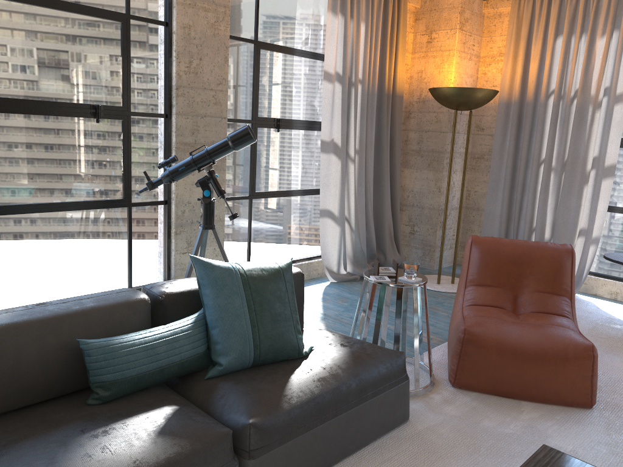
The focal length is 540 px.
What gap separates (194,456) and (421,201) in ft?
14.6

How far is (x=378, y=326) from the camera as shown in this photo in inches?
114

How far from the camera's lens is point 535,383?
2894mm

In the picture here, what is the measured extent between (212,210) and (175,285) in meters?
1.10

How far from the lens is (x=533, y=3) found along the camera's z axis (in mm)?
5130

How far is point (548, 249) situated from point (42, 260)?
3.21 metres

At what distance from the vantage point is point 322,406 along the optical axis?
2161 millimetres

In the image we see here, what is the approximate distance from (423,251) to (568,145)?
1755 millimetres

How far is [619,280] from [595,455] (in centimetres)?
307

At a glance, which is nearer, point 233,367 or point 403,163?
point 233,367

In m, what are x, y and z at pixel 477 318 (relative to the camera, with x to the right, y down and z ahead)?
(0.97, 0.50, 3.15)

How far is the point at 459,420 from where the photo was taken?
2696 mm

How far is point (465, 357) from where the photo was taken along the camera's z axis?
299 cm

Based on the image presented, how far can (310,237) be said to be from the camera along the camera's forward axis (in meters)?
5.16

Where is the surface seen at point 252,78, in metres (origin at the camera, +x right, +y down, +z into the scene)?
(-0.47, -1.25, 4.36)

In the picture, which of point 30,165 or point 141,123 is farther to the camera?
point 141,123

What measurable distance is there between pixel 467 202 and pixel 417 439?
3.90 metres

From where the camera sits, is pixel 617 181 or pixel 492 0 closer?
pixel 617 181

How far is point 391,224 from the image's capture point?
17.8ft

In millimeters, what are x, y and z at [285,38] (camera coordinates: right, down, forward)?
(-217, -1642, 4531)

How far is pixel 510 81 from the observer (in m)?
5.35

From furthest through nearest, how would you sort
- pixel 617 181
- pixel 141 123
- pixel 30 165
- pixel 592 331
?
pixel 617 181 → pixel 592 331 → pixel 141 123 → pixel 30 165

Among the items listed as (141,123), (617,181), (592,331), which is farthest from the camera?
(617,181)
